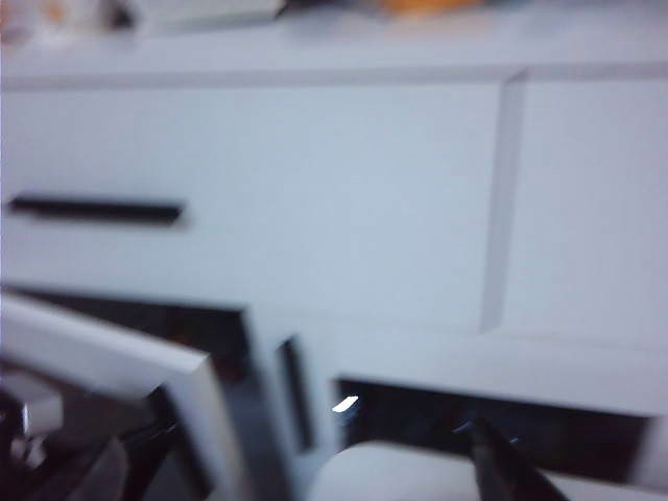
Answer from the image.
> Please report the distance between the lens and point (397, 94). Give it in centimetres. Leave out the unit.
27.2
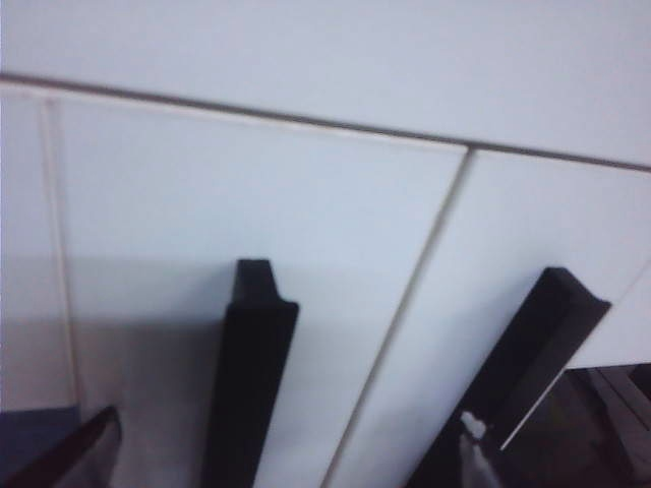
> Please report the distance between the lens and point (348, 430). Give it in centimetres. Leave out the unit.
13.9
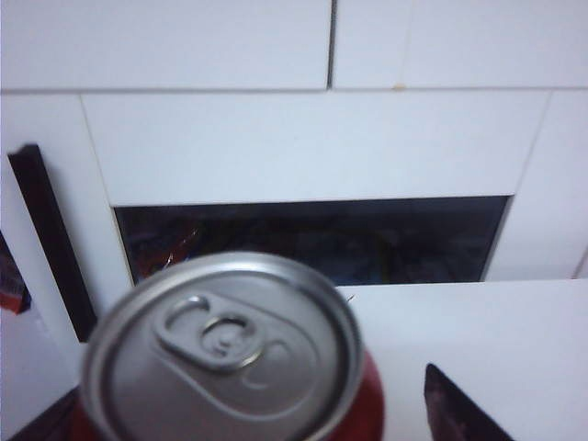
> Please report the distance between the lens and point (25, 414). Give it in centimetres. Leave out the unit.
36.6
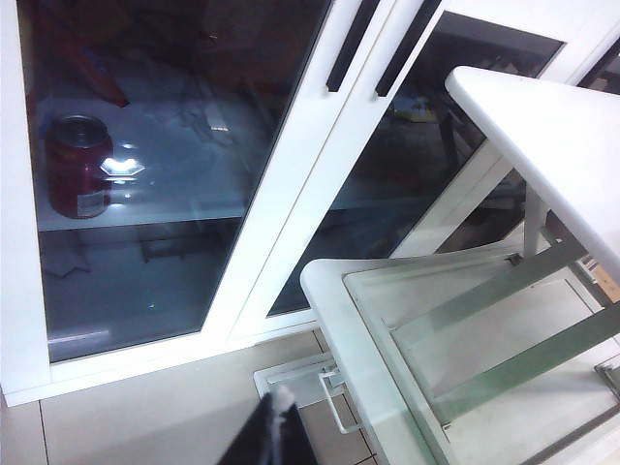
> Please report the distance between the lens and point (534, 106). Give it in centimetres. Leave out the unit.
52.2
